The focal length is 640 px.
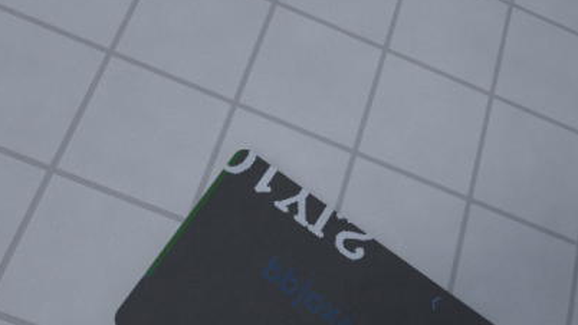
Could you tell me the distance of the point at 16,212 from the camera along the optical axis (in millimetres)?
144

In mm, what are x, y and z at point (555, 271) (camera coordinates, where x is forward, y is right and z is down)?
(176, 73, 30)

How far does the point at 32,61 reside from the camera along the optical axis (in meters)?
0.16

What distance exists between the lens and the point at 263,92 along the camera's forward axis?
6.72 inches

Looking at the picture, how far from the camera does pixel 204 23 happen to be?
0.17 metres

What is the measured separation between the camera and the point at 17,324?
0.448 feet

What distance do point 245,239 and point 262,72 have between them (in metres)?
0.05

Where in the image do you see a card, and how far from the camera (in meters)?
(306, 309), 0.153 meters

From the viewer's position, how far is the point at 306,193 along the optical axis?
6.43 inches

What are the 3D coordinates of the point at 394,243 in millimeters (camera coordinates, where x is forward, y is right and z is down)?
(166, 27, 21)

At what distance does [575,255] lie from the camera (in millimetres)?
179

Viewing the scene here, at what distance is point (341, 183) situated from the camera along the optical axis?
16.8 centimetres
